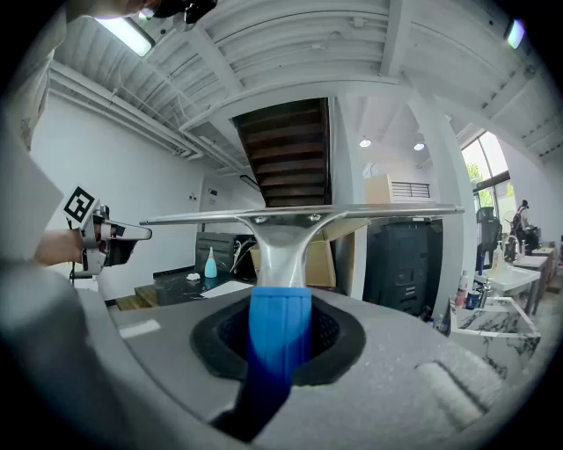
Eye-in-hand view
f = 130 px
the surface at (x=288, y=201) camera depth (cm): 270
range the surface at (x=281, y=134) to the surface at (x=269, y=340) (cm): 205
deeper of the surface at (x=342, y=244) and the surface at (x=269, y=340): surface at (x=342, y=244)
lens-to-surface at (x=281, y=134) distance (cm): 165
